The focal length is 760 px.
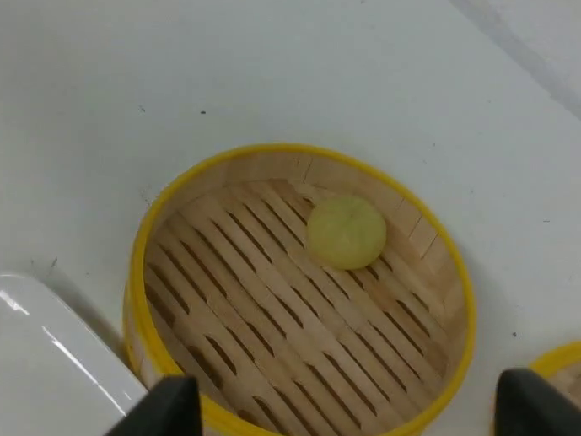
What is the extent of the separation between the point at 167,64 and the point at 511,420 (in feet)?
1.943

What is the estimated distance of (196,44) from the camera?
2.239ft

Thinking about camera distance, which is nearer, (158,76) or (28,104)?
(28,104)

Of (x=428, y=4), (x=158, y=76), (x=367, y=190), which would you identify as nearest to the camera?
(x=367, y=190)

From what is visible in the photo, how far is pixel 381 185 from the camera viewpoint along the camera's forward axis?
54.9cm

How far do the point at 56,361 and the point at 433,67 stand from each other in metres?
0.455

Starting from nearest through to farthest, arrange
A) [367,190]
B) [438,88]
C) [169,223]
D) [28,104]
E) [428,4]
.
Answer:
[169,223], [367,190], [28,104], [438,88], [428,4]

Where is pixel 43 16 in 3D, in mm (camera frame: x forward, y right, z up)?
(660, -209, 170)

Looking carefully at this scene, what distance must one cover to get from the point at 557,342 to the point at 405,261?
0.137m

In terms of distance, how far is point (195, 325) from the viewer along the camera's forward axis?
48.6 cm

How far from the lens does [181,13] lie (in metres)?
0.702

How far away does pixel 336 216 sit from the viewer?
1.707 ft

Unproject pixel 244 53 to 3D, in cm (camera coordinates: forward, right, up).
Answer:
(68.9, -4.1, 14.7)

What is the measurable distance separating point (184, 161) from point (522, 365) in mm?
299

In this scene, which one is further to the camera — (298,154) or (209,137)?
(209,137)

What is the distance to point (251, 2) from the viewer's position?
0.735 meters

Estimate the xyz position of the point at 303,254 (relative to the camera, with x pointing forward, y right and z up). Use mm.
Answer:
(538, 9, -26)

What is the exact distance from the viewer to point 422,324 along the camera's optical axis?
0.524 metres

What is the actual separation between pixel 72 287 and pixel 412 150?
311 millimetres

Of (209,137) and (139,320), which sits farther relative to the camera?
(209,137)

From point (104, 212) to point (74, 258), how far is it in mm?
44

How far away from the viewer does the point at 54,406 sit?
0.456 meters

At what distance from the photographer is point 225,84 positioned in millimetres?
661
